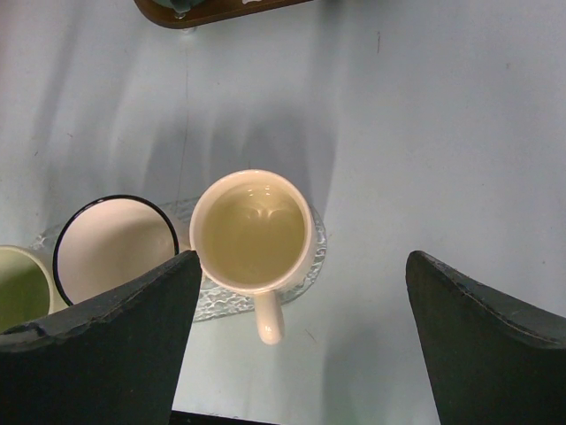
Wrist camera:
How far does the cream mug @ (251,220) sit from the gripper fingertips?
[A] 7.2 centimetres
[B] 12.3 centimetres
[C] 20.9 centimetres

C

